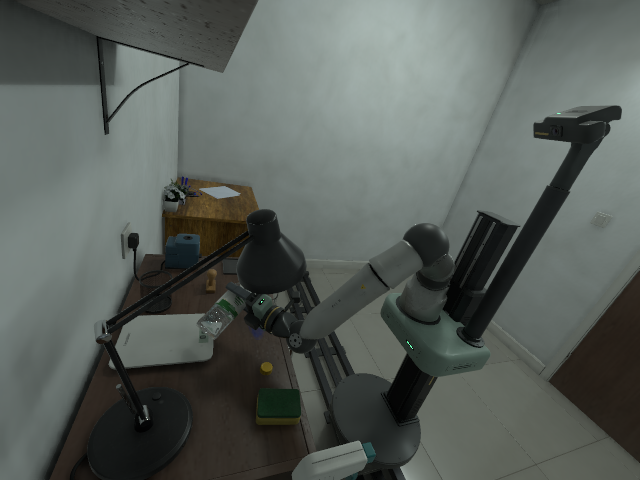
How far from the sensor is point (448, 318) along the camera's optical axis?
101.5 cm

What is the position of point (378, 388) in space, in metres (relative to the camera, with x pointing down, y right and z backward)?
(0.747, 0.294, -1.402)

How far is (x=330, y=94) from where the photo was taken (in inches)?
83.11

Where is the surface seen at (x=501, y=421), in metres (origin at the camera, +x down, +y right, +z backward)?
(1.095, 1.095, -1.681)

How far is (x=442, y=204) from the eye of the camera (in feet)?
9.724

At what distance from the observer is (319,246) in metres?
2.723

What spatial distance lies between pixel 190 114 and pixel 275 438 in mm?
1986

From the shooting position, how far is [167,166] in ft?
5.105

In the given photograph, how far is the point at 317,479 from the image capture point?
31.3cm

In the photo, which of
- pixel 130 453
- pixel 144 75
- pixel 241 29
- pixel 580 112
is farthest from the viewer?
pixel 144 75

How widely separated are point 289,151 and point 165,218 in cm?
110.3

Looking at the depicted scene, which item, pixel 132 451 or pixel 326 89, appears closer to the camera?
pixel 132 451

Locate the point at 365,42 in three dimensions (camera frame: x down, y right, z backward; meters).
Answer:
(-1.432, 0.330, -2.021)

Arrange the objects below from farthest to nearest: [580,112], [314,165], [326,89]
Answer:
[314,165] → [326,89] → [580,112]

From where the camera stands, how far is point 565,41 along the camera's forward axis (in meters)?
2.115

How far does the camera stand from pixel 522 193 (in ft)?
7.663

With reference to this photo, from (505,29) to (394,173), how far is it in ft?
4.676

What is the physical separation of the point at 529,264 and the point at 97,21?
9.115 feet

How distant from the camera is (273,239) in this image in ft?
1.580

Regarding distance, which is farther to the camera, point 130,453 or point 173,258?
point 173,258

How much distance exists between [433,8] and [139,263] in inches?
100.74

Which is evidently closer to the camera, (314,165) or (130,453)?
(130,453)

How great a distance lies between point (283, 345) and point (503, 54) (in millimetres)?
2992
